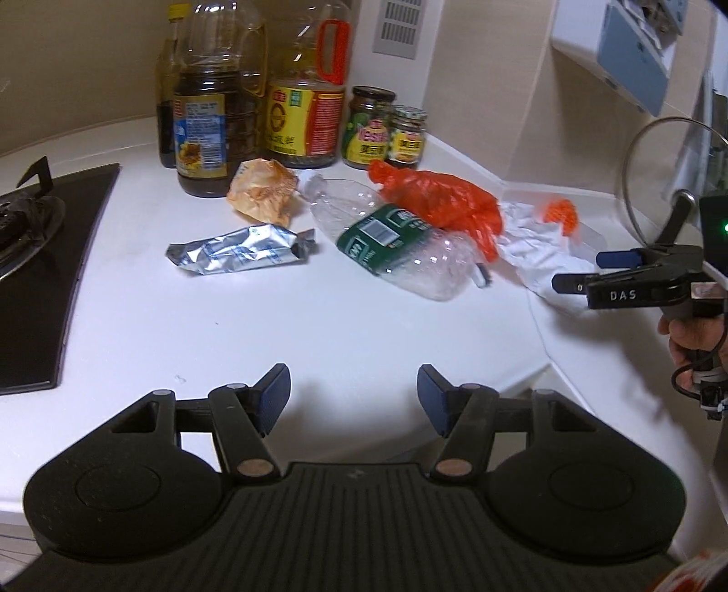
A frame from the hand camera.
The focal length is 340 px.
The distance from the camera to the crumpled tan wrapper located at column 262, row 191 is 0.323 m.
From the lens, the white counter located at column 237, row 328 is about 0.236 m away.
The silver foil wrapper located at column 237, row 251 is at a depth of 0.272 m.
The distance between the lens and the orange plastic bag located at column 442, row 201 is 0.333 m.
